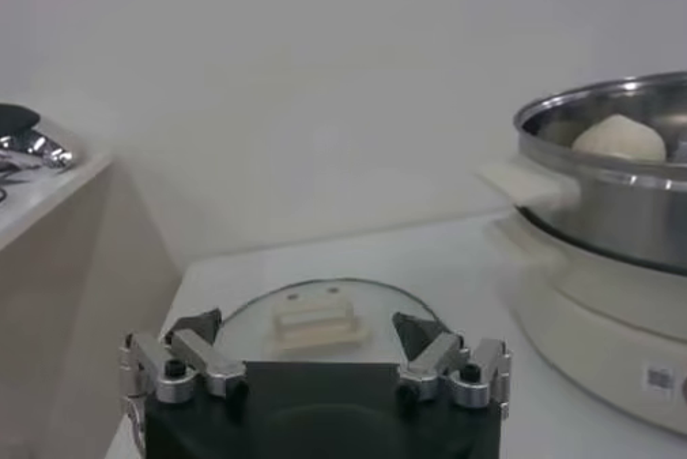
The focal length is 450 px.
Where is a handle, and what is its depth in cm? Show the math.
Pixel: (525, 181)
Endpoints: (483, 166), (574, 204)
Apparent span = √((574 - 483)² + (204 - 166)²) = 99 px
Actual span ≈ 7.8 cm
Distance from the camera = focal length × actual span / apparent span = 450 × 7.8 / 99 = 35.5 cm
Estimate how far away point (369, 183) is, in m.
0.698
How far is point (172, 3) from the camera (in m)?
0.608
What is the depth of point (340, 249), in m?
0.685
